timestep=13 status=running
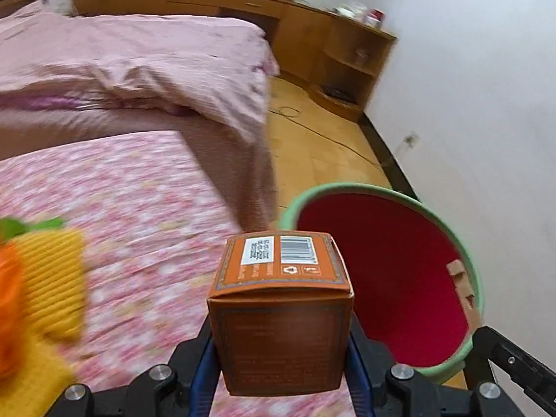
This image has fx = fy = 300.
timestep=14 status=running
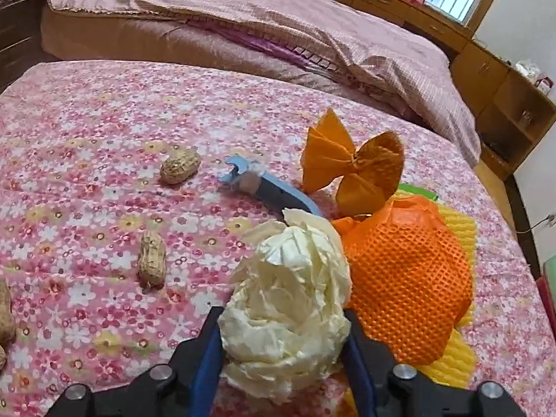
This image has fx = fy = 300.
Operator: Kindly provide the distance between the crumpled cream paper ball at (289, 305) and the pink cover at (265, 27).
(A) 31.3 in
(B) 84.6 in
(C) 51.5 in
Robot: A
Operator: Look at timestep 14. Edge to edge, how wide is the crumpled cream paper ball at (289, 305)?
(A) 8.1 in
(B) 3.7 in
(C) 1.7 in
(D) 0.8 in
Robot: C
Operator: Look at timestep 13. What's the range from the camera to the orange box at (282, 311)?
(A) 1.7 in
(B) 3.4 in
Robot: B
